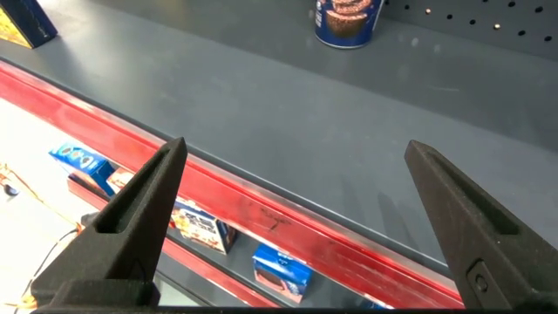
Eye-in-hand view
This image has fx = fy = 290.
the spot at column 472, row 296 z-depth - 81 mm
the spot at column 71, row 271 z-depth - 63 mm
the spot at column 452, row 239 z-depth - 90 mm
